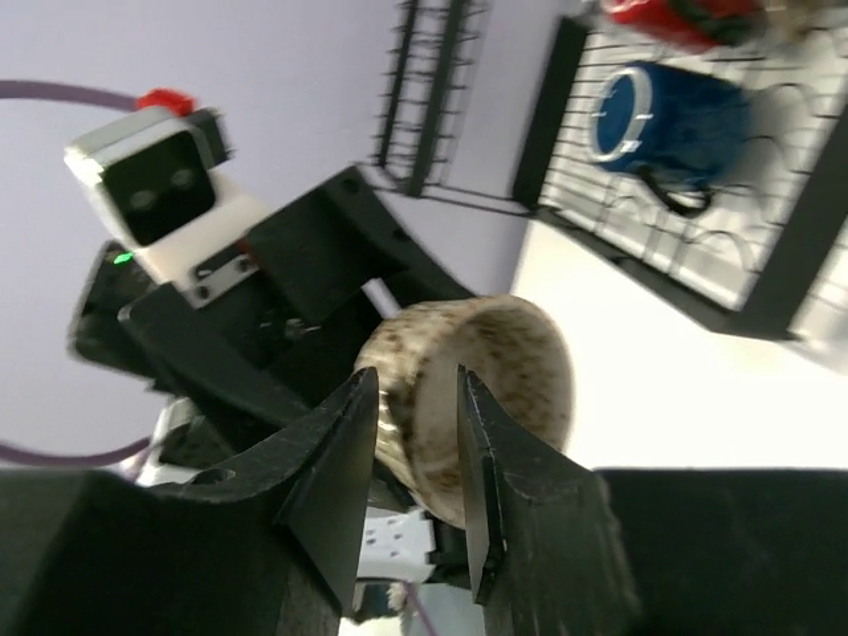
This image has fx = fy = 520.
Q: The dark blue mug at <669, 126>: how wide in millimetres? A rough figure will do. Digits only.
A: 114
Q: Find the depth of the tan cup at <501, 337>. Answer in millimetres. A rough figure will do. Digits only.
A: 183
